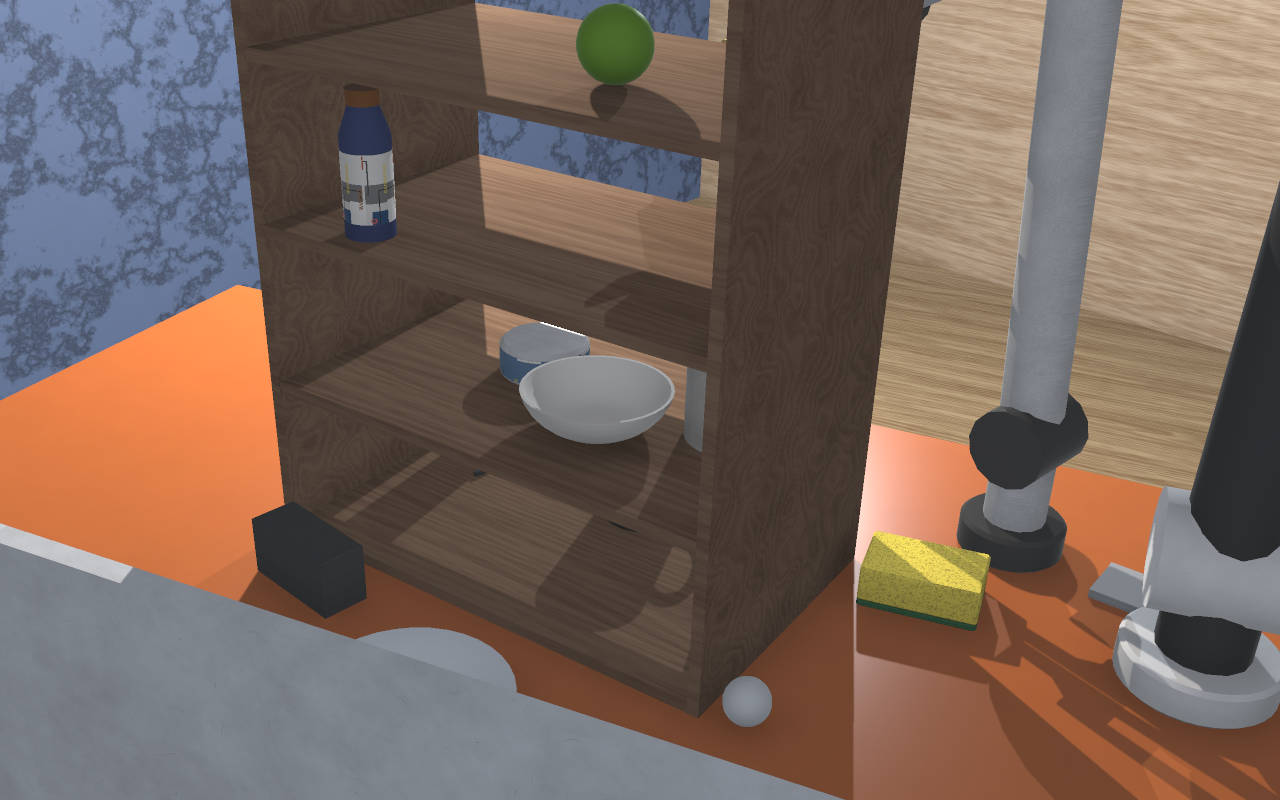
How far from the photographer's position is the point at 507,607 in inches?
45.37

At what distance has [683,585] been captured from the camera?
3.908ft

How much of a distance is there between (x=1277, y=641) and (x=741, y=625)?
49.8 cm

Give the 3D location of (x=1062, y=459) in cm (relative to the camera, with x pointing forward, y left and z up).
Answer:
(121.5, -39.6, -5.6)

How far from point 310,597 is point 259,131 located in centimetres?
40.8

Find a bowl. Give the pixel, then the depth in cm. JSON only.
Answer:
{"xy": [596, 397], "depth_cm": 117.2}

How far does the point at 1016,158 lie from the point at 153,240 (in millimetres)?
2627

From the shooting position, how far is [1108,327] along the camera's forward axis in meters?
4.048

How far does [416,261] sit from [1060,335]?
57.1 cm

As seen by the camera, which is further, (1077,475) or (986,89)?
(986,89)

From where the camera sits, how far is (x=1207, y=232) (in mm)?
3839

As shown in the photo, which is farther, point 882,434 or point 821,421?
point 882,434

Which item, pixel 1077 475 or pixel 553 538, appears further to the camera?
pixel 1077 475

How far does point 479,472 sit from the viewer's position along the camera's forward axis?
135.4 cm

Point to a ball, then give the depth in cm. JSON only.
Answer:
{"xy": [747, 701], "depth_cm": 101.5}

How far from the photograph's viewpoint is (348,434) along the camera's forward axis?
4.259 ft

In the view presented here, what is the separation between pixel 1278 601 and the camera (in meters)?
1.001

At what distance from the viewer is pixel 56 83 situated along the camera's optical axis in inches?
120.43

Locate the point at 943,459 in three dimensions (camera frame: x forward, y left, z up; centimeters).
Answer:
(144.5, -33.9, -6.6)
